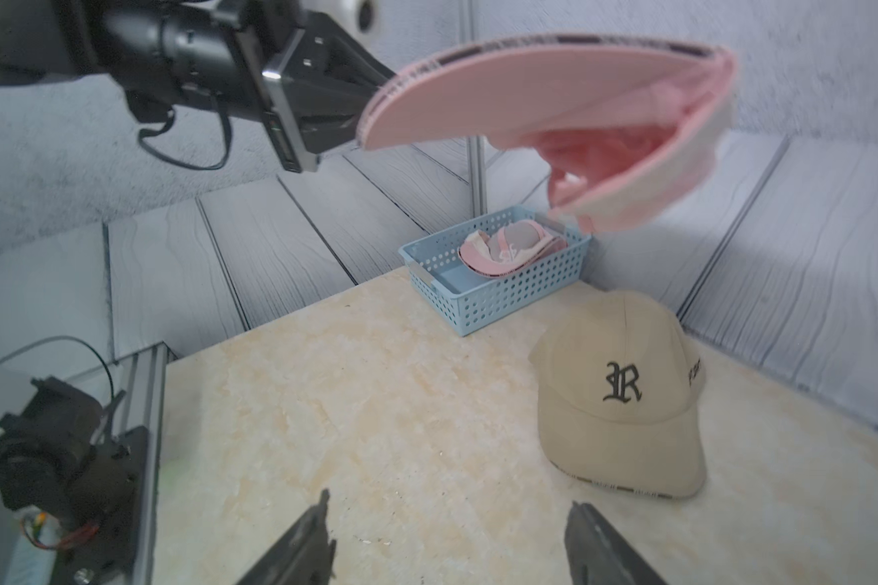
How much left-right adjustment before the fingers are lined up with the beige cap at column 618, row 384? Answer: 6.9 inches to the right
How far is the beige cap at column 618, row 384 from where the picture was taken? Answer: 14.1 inches
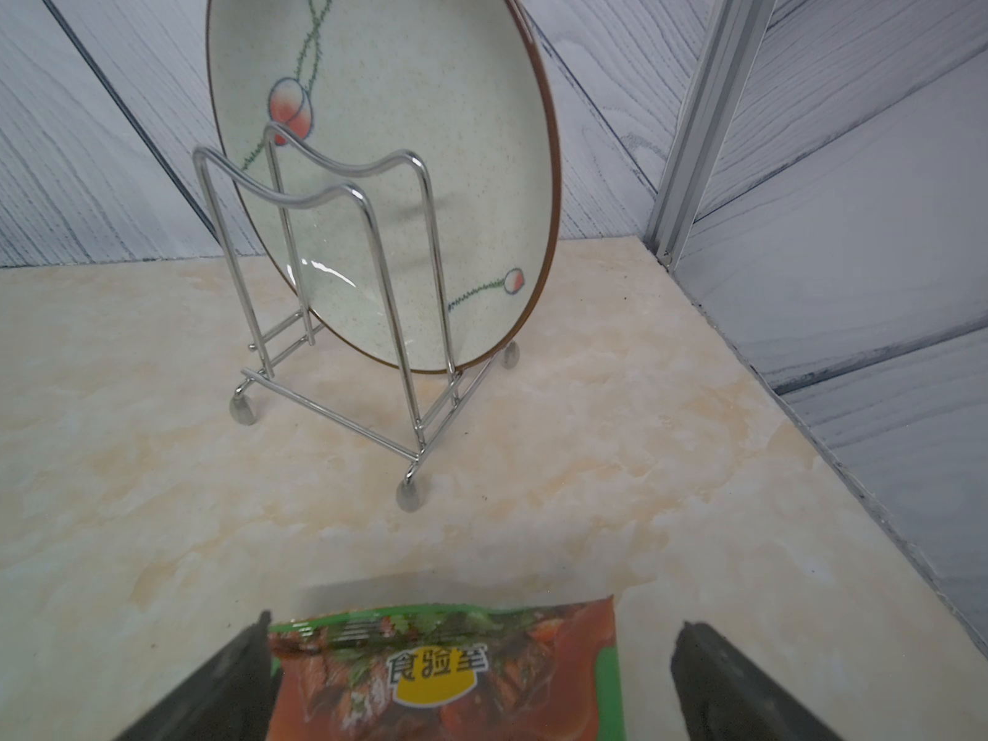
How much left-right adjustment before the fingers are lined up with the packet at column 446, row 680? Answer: 0.4 inches to the left
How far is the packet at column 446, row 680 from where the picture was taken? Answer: 4.9 inches
